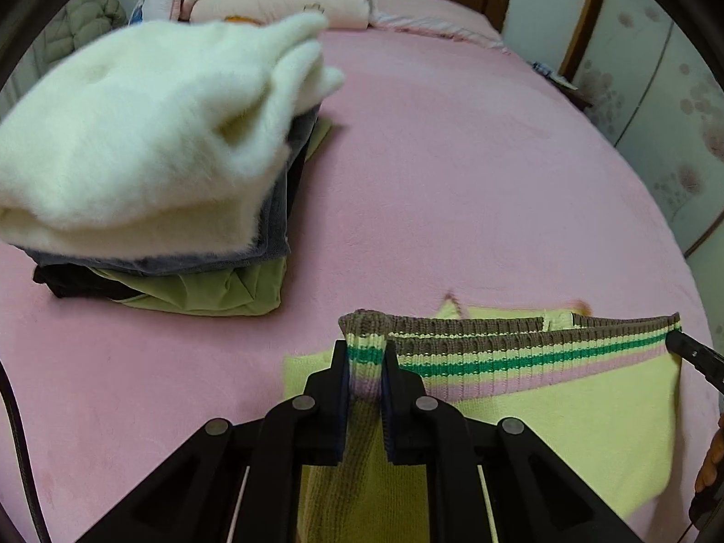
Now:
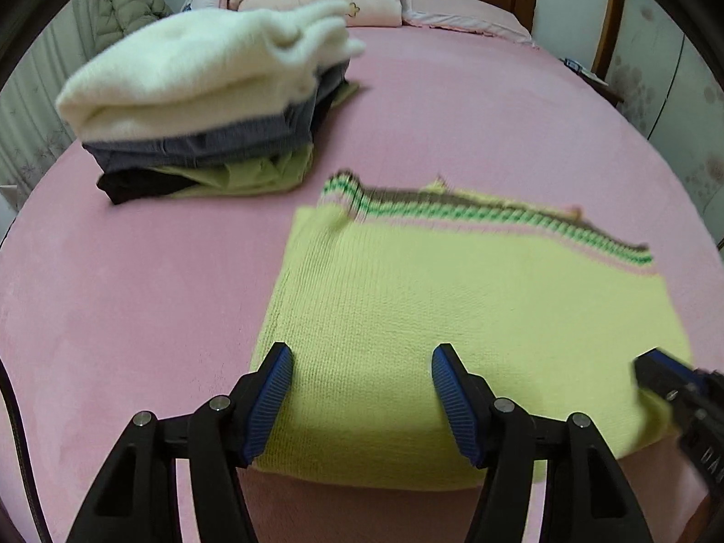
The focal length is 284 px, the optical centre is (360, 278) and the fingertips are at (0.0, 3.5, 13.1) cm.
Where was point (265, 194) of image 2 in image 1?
[236, 318]
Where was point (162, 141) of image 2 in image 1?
[92, 258]
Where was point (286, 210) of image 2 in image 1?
[268, 349]
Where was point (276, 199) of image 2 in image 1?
[251, 326]
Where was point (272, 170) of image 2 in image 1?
[241, 289]
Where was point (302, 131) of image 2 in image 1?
[276, 241]
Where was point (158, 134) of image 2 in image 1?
[84, 254]
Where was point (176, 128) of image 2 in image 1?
[103, 252]
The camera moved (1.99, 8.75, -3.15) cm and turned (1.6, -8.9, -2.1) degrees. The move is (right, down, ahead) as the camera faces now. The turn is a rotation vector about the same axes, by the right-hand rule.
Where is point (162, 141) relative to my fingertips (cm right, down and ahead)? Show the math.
Same point in image 1: (92, 258)
Lens distortion: too large to triangulate
Estimated depth ~ 15.4 cm
Right of the camera ~ -14.7 cm
Down from the camera ~ -10.2 cm
From the fingertips = (right, down, depth) - fingertips = (-14.7, -10.2, 15.4) - (0.0, 3.5, 13.1) = (-14.7, -13.7, 2.3) cm
Would the fingertips close on that exact spot? no
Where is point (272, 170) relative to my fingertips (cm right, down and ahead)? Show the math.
Same point in image 1: (241, 289)
Lens distortion: too large to triangulate
Estimated depth ~ 18.9 cm
Right of the camera ~ -6.4 cm
Down from the camera ~ -7.9 cm
From the fingertips = (right, down, depth) - fingertips = (-6.4, -7.9, 18.9) - (0.0, 3.5, 13.1) = (-6.4, -11.4, 5.8) cm
Would the fingertips close on that exact spot? no
